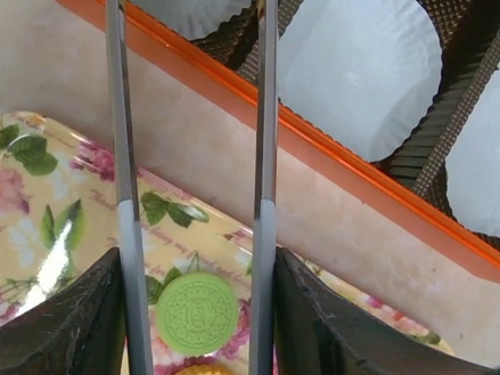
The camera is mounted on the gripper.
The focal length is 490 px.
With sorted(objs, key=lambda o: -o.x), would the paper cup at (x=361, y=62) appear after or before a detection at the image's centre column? before
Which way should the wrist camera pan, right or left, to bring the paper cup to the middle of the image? right
